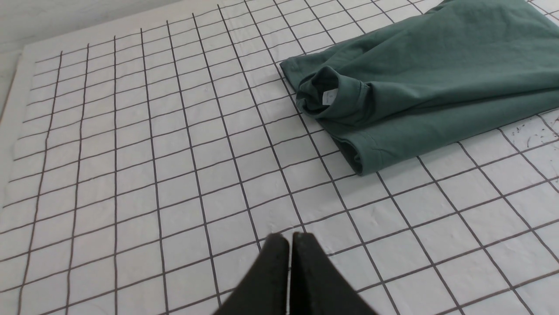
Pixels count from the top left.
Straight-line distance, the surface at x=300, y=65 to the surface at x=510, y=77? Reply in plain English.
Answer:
The 3D distance between the surface at x=300, y=65 and the surface at x=510, y=77 comes to 25.0cm.
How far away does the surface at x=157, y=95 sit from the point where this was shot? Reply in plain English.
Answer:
Relative to the camera, the surface at x=157, y=95 sits at a depth of 57.4cm.
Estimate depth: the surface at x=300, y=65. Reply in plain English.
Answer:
The camera is separated from the surface at x=300, y=65 by 53.8cm.
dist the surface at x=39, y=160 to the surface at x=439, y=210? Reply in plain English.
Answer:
In the real scene, the surface at x=39, y=160 and the surface at x=439, y=210 are separated by 49.7cm, point to point.
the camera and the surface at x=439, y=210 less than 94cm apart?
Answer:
Yes
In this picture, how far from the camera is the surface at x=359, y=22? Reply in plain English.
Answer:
The depth of the surface at x=359, y=22 is 60.6cm.
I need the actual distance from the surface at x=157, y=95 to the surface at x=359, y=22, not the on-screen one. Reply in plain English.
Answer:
The distance separating the surface at x=157, y=95 and the surface at x=359, y=22 is roughly 32.3cm.
